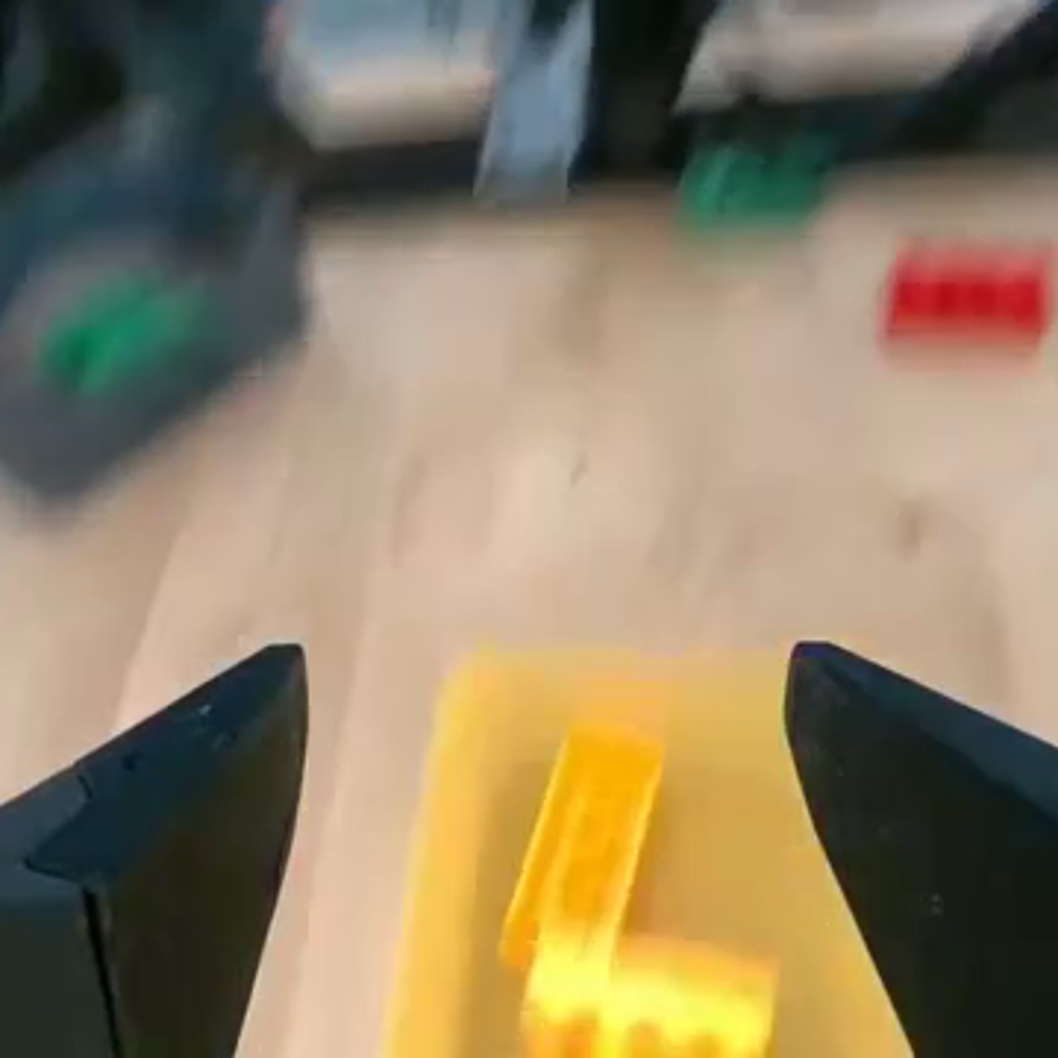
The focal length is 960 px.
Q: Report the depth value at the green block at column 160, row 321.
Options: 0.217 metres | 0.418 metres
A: 0.418 metres
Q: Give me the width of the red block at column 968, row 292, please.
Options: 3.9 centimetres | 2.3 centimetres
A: 3.9 centimetres
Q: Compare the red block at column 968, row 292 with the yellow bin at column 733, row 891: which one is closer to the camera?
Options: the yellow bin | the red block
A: the yellow bin
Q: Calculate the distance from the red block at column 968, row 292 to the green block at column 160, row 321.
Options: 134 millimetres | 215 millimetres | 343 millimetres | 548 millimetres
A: 343 millimetres
